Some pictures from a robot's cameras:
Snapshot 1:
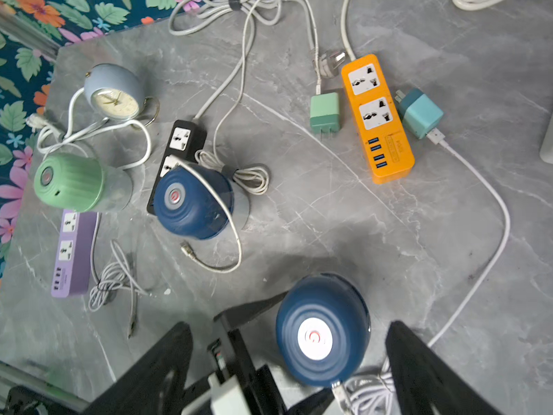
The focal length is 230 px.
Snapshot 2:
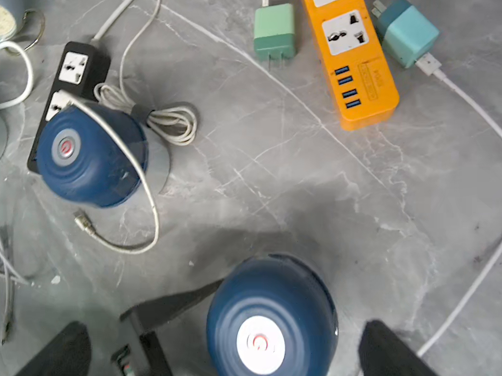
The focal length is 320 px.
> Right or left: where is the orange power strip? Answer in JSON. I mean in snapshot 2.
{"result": "right"}
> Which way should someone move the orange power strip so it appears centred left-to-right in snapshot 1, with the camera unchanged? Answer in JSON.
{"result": "left"}
